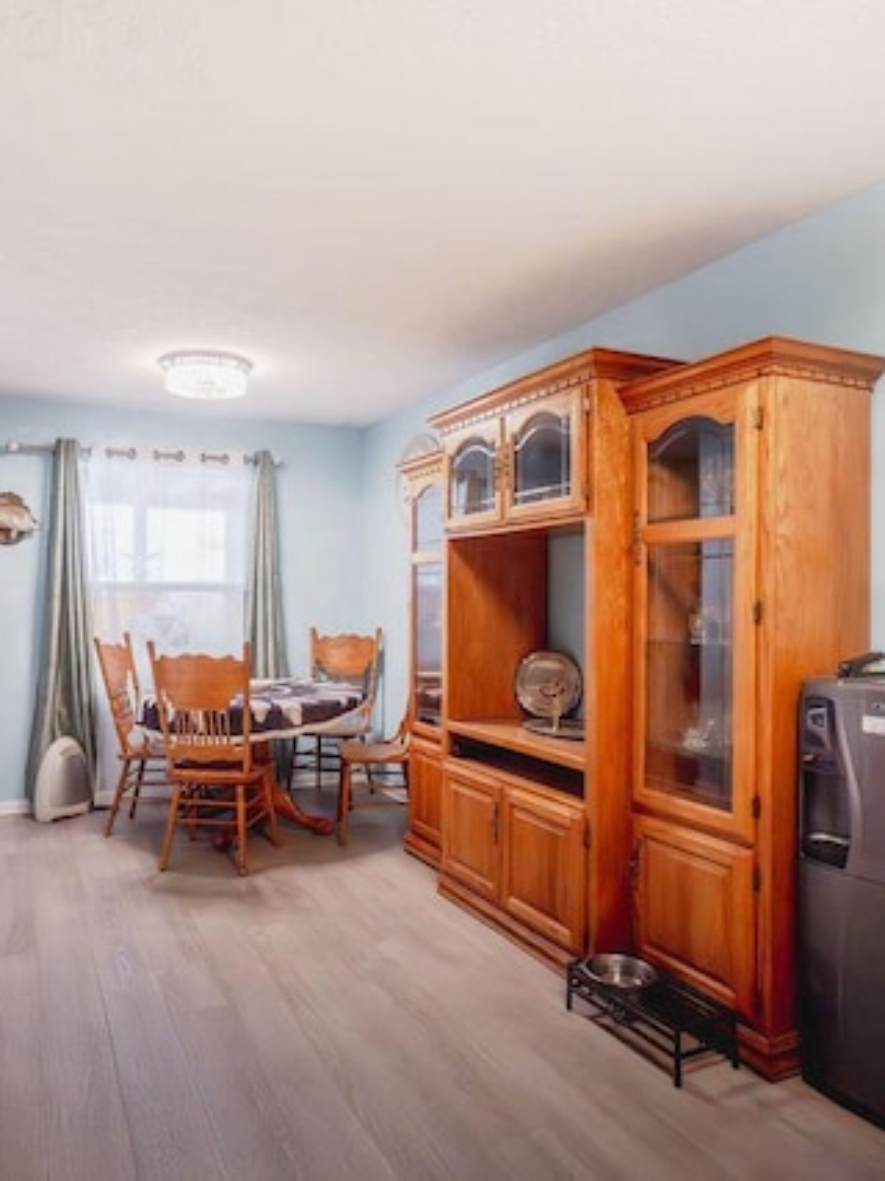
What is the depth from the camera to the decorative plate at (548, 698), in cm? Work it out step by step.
Edge pixels: (548, 650), (548, 735)
True span across the line of sight ≈ 36.4 cm
Span in the image = 735 - 650 = 85 px
Focal length ≈ 820 px
Distance = focal length · true span / span in the image = 820 · 36.4 / 85 = 351.2 cm
